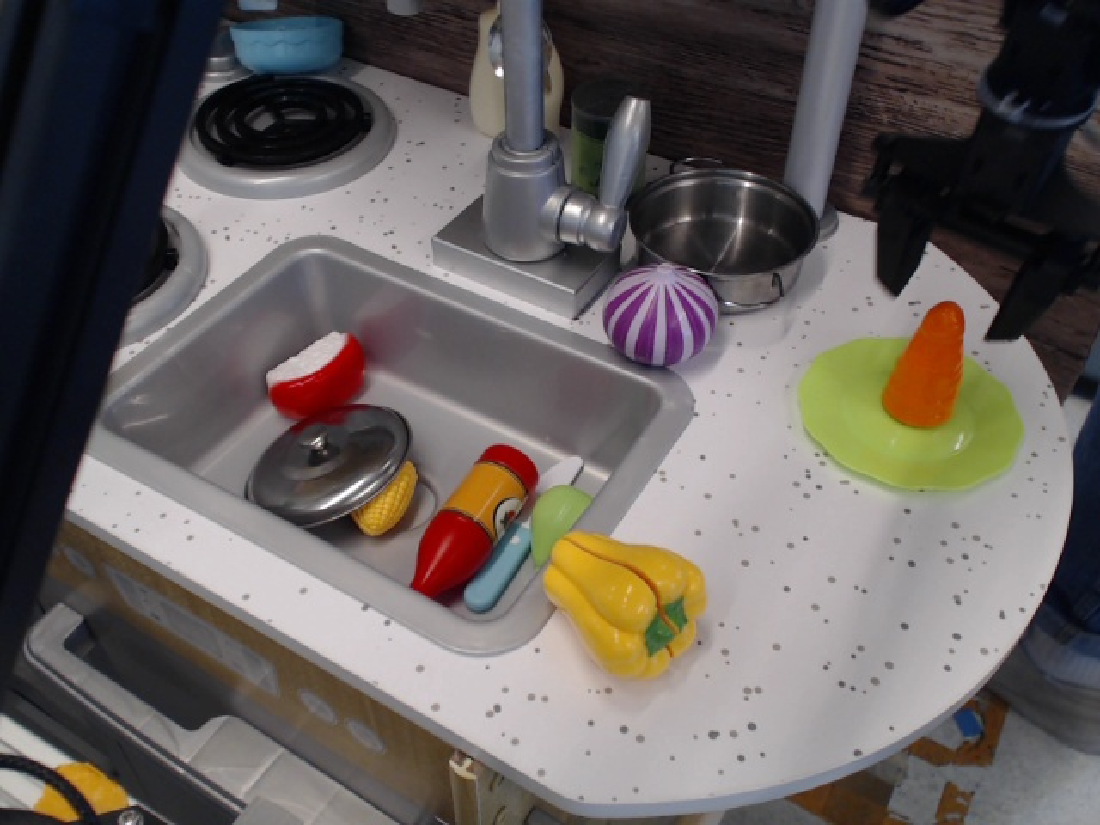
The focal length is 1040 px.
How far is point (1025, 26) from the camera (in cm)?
35.0
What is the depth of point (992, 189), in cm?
39.6
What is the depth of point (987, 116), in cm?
37.7
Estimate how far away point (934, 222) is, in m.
0.43
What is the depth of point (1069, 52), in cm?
34.2
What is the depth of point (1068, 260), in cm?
40.1
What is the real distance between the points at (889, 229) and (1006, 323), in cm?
6.2
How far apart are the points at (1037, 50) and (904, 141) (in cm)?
7.5
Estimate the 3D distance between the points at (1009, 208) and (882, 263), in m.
0.06
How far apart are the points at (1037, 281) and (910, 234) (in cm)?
5.3
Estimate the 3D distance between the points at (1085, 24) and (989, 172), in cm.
6.8
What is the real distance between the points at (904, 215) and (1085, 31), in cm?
10.3
